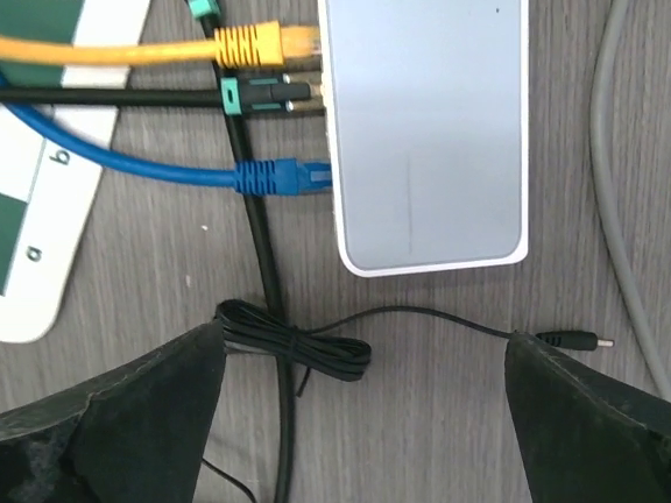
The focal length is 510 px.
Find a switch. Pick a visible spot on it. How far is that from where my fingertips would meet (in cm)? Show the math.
Where the fingertips would meet: pixel (358, 338), depth ≈ 14.9 cm
Switch: pixel (425, 128), depth ≈ 17.3 cm
Forward = object depth − fingertip depth = 17.3 − 14.9 = 2.4 cm
Right of the fingertips ≈ 2.3 cm
Down from the fingertips ≈ -6.9 cm
Distance = √(forward² + right² + down²) = √(2.4² + 2.3² + (-6.9)²) = 7.7 cm
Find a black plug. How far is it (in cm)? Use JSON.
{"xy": [274, 93], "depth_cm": 17.2}
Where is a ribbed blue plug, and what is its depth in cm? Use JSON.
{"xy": [280, 177], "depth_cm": 17.7}
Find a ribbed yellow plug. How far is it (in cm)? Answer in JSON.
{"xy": [262, 47], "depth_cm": 16.8}
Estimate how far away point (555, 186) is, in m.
0.208
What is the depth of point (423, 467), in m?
0.224
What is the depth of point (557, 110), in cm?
20.2
